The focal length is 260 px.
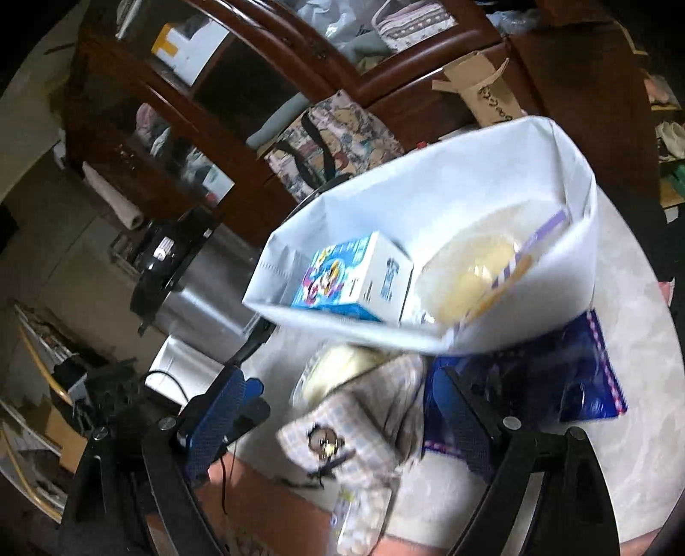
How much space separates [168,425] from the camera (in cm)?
6.7

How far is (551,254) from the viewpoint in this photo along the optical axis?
0.291 ft

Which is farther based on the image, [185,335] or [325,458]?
[185,335]

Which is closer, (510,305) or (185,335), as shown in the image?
(510,305)

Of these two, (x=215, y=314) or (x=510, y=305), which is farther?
(x=215, y=314)

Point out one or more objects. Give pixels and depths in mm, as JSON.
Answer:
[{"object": "pale yellow bag", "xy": [467, 274], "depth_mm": 134}, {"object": "checked cloth pouch", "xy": [355, 424], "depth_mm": 154}, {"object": "dark blue packet", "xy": [557, 372], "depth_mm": 106}, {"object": "bright cartoon box", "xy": [343, 278], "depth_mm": 253}]

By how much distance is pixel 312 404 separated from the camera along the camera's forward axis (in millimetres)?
227

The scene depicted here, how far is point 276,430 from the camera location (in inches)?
10.78

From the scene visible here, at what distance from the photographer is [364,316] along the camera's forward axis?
0.794 feet

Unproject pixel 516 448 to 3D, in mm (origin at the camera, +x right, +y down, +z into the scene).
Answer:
(51, 44, 54)

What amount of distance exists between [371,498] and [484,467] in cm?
13.5

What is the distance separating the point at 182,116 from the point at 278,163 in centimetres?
43.3

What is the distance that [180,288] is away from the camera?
0.33 metres

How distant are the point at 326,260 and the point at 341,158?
29.7cm

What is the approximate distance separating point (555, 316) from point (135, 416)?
314mm

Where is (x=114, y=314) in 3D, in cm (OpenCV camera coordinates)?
(-212.7, 16.3, 182.4)

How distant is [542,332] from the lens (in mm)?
128

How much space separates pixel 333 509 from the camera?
16.5cm
